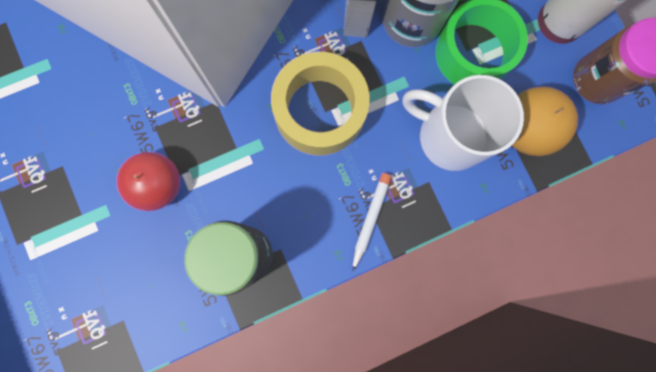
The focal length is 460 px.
Query: Which of the jar located at (628,61) and the spot at (403,43) is at the greater distance from the camera? Reply in plain English.
Result: The spot at (403,43) sits farther back.
Query: Give the depth of the marker located at (371,217) relative to the camera. [cm] Reply in plain English.
Result: Looks like 52.7 cm.
Query: Tell me how far into the scene the spot at (76,216) sits, measured from the camera. [cm] Reply in plain English.
Result: Looks like 52.9 cm.
Query: Work out how far the jar located at (628,61) is from the marker located at (371,217). [cm] Reply in plain English.
Result: Straight line: 31.1 cm.
Query: Please report the distance between the lens and the spot at (32,167). [cm] Reply in plain English.
Result: Somewhere near 53.4 cm.
Query: camera to the spot at (434,155) distance pls
[cm] Reply in plain English.
Result: Looks like 52.8 cm.
